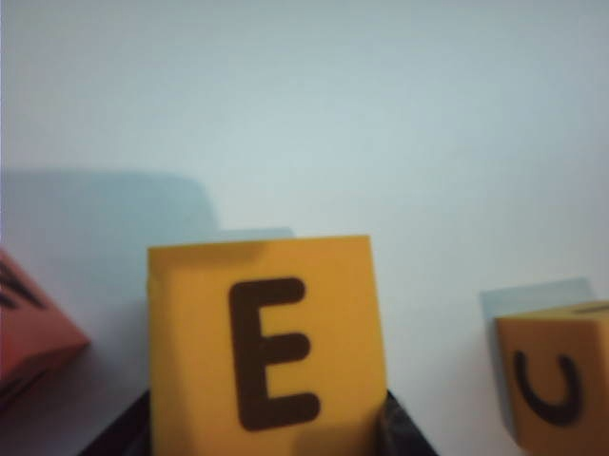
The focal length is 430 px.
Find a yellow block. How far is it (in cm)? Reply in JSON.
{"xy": [267, 361], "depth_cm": 8.9}
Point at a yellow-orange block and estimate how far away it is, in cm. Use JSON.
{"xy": [555, 349], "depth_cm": 14.0}
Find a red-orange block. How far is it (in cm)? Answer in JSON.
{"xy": [39, 337], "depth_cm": 10.8}
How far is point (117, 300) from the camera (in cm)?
14.4
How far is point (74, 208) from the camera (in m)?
0.146
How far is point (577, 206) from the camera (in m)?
0.187
